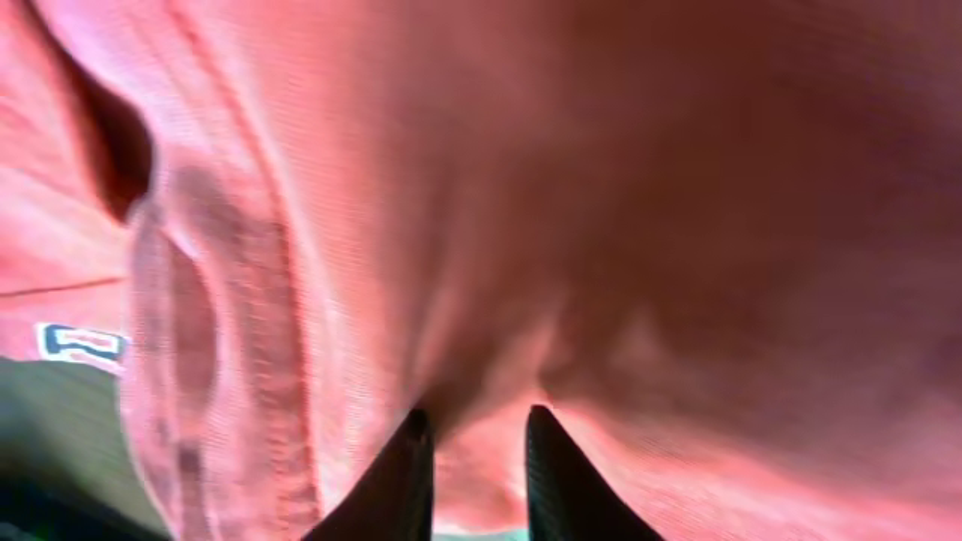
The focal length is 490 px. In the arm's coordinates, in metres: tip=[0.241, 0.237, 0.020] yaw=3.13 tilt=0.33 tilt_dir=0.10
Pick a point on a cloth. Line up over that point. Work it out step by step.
Cloth: pixel (592, 209)
Going straight down, the gripper lands at: (504, 383)
Gap right in the image ≈ 0.015 m
Gap up in the image ≈ 0.043 m
Image right, in the arm's axes = (cos(yaw), sin(yaw)) = (cos(3.13), sin(3.13)) = (-1.000, 0.012)
Image up, in the arm's axes = (-sin(yaw), cos(yaw)) = (-0.012, -1.000)
Move = gap right × image right + gap up × image up = 0.015 × (-1.000, 0.012) + 0.043 × (-0.012, -1.000) = (-0.016, -0.043) m
Target = tip + move = (0.241, 0.237) + (-0.016, -0.043) = (0.225, 0.194) m
Length of the move = √((-0.016)² + (-0.043)²) = 0.046 m
Lined up already (within 0.02 m)? 0.046 ≥ 0.02, so no
